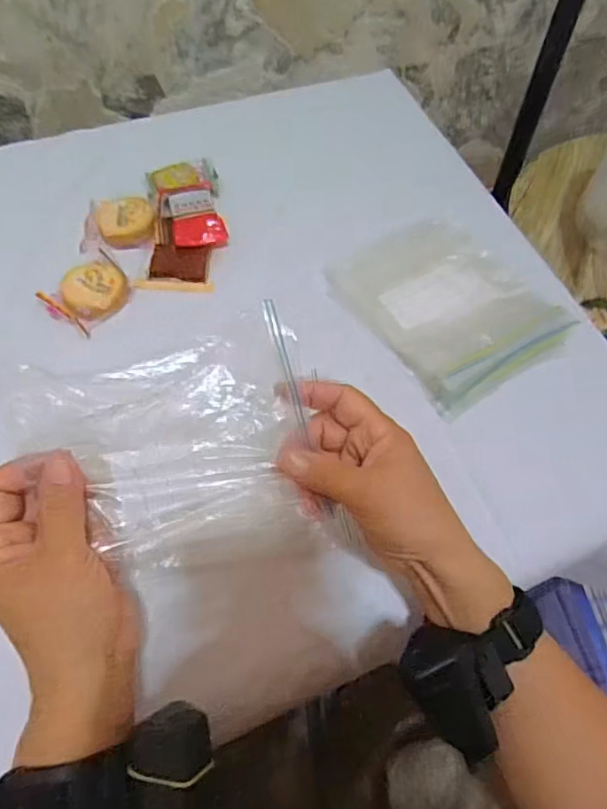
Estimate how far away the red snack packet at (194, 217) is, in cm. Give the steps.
Edge pixels: (160, 218), (223, 218)
Physical size ≈ 5.7 cm
Apparent size = 223 - 160 = 63 px
Focal length ≈ 550 px
Depth = focal length · physical size / apparent size = 550 · 5.7 / 63 = 49.8 cm
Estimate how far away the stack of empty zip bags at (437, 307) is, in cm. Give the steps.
Edge pixels: (389, 234), (516, 375)
Physical size ≈ 16.6 cm
Apparent size = √((516 - 389)² + (375 - 234)²) = 190 px
Depth = focal length · physical size / apparent size = 550 · 16.6 / 190 = 48.1 cm
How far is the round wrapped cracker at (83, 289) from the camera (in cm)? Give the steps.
Edge pixels: (52, 317), (117, 263)
Physical size ≈ 6.9 cm
Apparent size = √((117 - 52)² + (317 - 263)²) = 85 px
Depth = focal length · physical size / apparent size = 550 · 6.9 / 85 = 44.6 cm
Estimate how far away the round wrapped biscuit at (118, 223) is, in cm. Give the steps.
Edge pixels: (84, 223), (155, 223)
Physical size ≈ 6.3 cm
Apparent size = 155 - 84 = 71 px
Depth = focal length · physical size / apparent size = 550 · 6.3 / 71 = 48.8 cm
